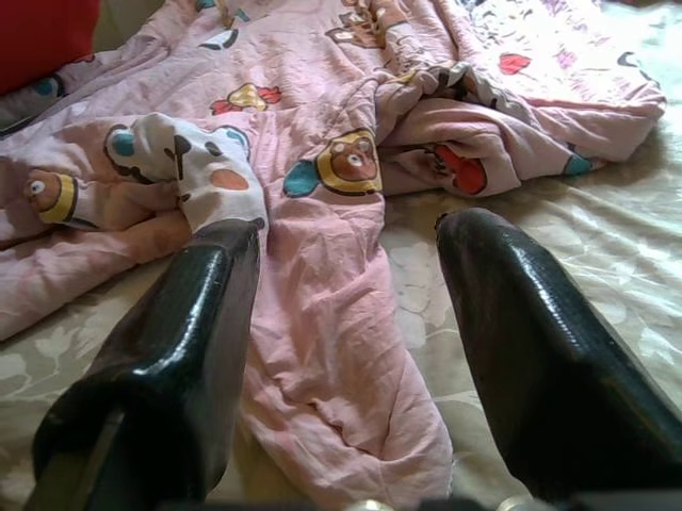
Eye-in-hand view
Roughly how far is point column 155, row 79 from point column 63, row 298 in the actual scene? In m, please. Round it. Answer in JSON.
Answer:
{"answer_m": 0.36}
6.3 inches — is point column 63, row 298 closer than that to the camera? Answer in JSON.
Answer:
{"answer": false}
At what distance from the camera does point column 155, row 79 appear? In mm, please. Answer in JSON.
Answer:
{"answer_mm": 573}
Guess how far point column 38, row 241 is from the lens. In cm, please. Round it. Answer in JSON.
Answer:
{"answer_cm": 38}
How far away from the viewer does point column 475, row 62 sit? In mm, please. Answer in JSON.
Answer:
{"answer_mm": 565}
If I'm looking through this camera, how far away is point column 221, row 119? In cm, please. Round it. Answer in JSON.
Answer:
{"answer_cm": 45}
